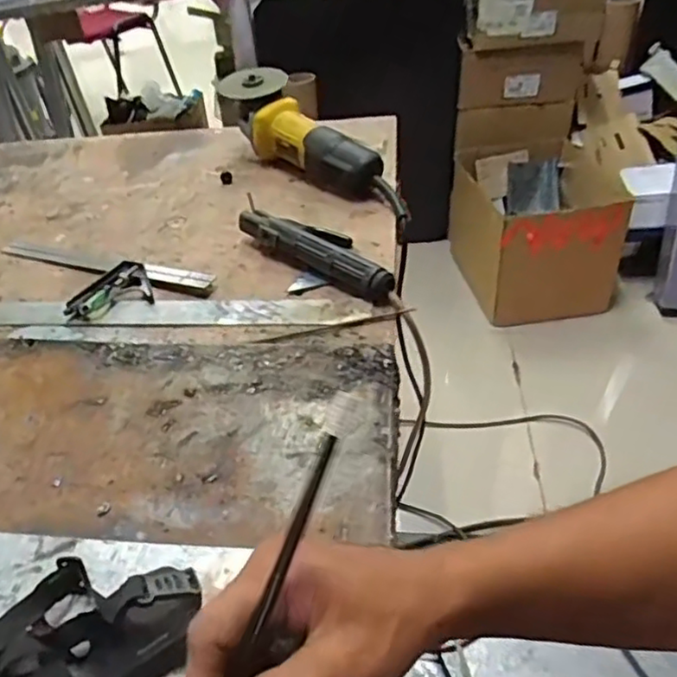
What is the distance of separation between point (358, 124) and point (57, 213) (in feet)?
1.448

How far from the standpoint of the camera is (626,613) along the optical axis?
1.093 feet

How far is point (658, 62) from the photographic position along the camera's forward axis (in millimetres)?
1969

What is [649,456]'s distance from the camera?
161.2cm

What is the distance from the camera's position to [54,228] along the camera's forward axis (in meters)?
0.792

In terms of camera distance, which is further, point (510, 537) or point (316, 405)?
point (316, 405)

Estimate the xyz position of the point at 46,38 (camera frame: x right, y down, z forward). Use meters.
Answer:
(-0.920, -0.926, 1.961)

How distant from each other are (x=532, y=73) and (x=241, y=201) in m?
1.223

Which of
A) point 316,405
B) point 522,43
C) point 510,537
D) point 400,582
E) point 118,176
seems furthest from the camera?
point 522,43

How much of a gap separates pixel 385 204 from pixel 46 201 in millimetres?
462

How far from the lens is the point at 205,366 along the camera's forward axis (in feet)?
1.748

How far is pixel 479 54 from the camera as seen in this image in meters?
1.728

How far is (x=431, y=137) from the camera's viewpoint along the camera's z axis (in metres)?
1.771

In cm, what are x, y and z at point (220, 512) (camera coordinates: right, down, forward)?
(-8.3, 11.9, 42.6)

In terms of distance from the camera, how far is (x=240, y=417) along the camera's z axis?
493 mm

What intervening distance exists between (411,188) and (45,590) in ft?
5.313

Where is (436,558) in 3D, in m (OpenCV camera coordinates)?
(0.045, 0.109, 0.323)

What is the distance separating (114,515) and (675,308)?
1.577 metres

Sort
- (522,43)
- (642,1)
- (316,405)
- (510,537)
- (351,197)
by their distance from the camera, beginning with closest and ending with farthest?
(510,537)
(316,405)
(351,197)
(522,43)
(642,1)

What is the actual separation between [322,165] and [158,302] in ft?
0.937

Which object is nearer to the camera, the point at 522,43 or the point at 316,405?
the point at 316,405

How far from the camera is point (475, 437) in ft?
4.371

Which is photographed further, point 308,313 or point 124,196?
point 124,196
